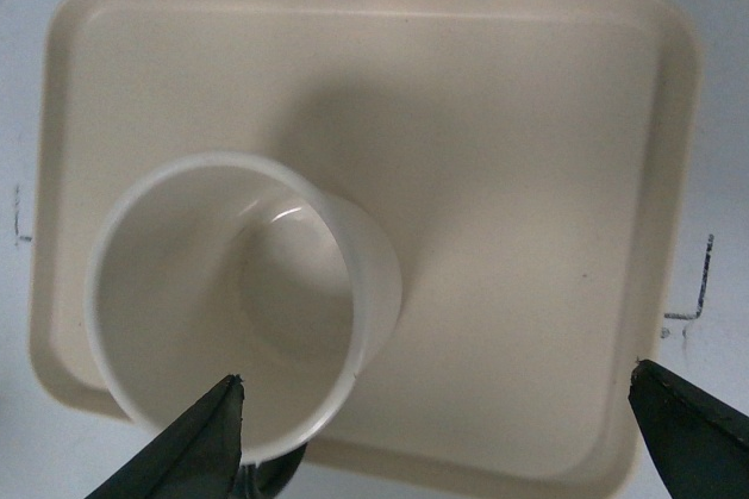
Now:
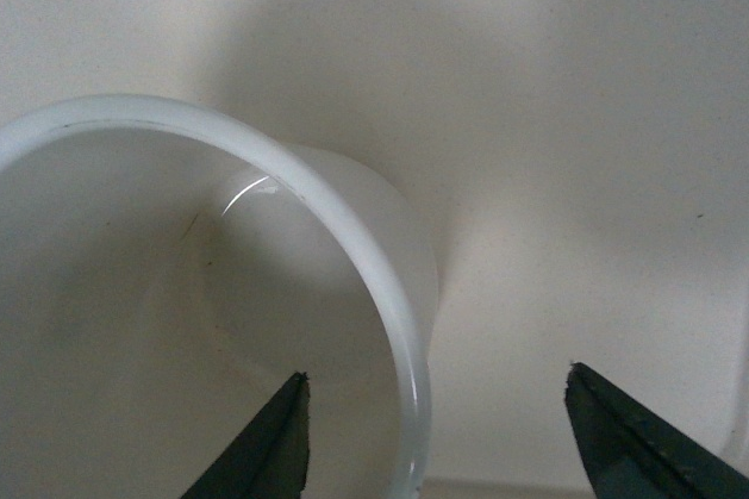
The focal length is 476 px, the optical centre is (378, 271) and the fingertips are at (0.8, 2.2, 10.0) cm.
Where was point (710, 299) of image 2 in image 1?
[588, 333]
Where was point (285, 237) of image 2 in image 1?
[302, 253]
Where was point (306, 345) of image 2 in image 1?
[302, 334]
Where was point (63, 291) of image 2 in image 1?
[159, 256]
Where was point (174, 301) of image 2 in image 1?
[216, 285]
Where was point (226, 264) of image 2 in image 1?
[257, 265]
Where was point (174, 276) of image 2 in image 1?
[220, 267]
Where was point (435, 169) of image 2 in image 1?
[412, 221]
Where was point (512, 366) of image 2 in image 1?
[443, 367]
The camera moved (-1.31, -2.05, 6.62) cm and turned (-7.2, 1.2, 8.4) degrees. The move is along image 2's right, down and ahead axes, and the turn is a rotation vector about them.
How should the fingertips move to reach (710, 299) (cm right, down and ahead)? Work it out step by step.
Match in image 1: (588, 333)
Lens distortion: small
With the camera's turn undone = (588, 333) rotated by (7.2, -1.2, -8.4) degrees = (578, 243)
Parallax in x = 578 - 710 = -132 px
Pixels from centre = 578 - 378 = 200 px
Depth = (focal length · move right - pixels from centre · move ahead) / parallax = (476 · (-1.31) - 200 · 6.62) / (-132) = (-623.56 - 1324) / (-132) = -1947.56 / (-132) = 14.8 cm
Right of the camera ≈ 10.5 cm
Down from the camera ≈ 0.9 cm
Offset = (right, down, depth) - fingertips = (10.5, 0.9, 14.8) - (0.8, 2.2, 10.0) = (9.7, -1.3, 4.8) cm
Would closing now pinch that exact spot? no
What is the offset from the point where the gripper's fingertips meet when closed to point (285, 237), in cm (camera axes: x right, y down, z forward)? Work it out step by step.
Match in image 1: (302, 253)
Lens distortion: small
With the camera's turn undone = (302, 253) rotated by (7.2, -1.2, -8.4) degrees = (285, 205)
Parallax in y = 205 - 237 = -32 px
Pixels from centre = 205 - 271 = -66 px
Depth = (focal length · move down - pixels from centre · move ahead) / parallax = (476 · (-2.05) - (-66) · 6.62) / (-32) = (-975.8 - (-436.92)) / (-32) = -538.88 / (-32) = 16.8 cm
Right of the camera = (x - centre x) · depth / focal length = (285 - 378) · 16.8 / 476 = -3.3 cm
Down from the camera = (y - centre y) · depth / focal length = (237 - 271) · 16.8 / 476 = -1.2 cm
Offset = (right, down, depth) - fingertips = (-3.3, -1.2, 16.8) - (0.8, 2.2, 10.0) = (-4.1, -3.4, 6.8) cm
Would closing now pinch that exact spot? no
